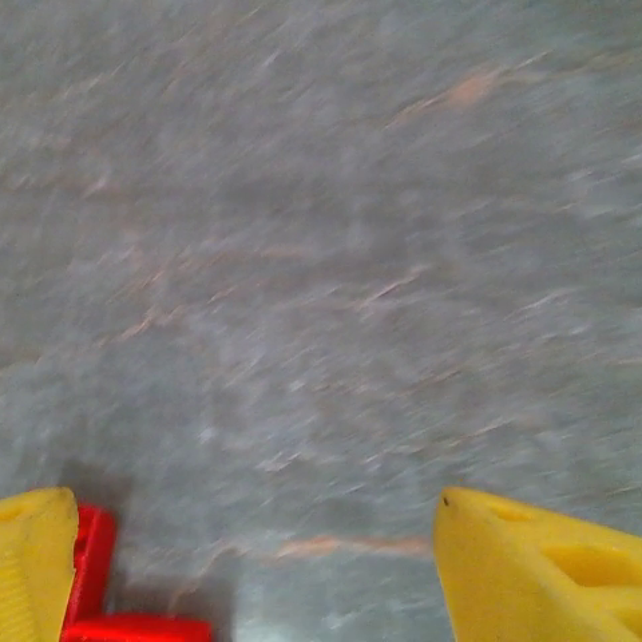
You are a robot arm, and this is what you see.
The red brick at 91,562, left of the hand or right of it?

left

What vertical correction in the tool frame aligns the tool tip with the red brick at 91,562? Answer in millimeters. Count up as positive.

-93

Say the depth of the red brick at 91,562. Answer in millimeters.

192

